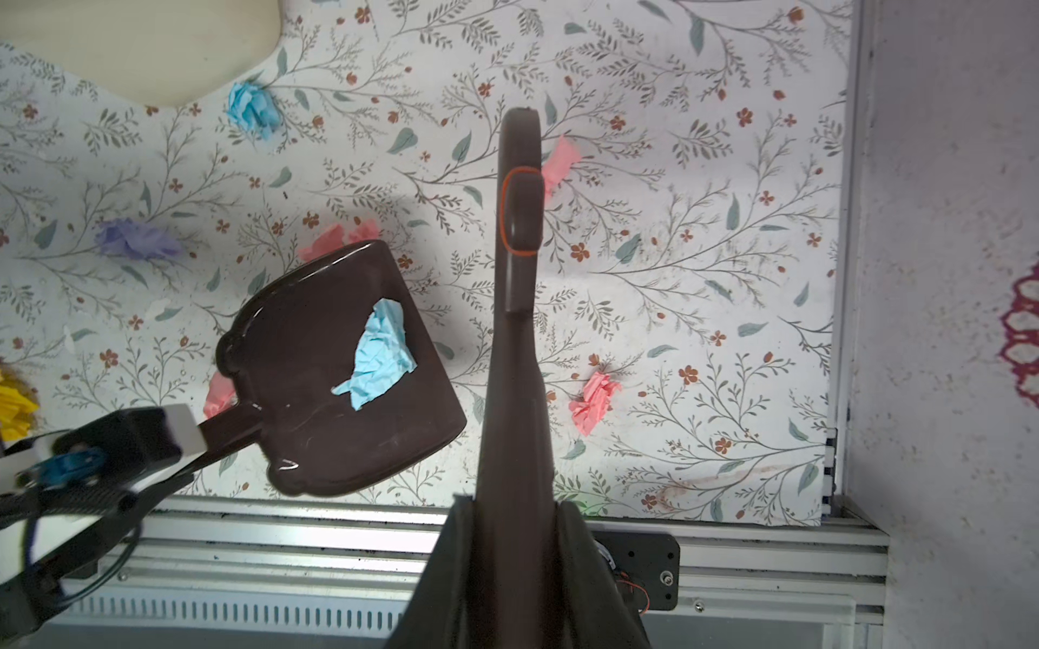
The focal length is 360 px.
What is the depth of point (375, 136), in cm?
37.2
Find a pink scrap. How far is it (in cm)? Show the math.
Location: (600, 388)
Opposite edges: (575, 424), (610, 381)
Size in pixels = √((610 − 575)² + (424 − 381)²) = 55 px
Real size ≈ 5.4 cm
Depth = focal length × real size ÷ size in pixels = 360 × 5.4 ÷ 55 = 35.3 cm
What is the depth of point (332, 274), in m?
0.285
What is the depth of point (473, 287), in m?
0.374
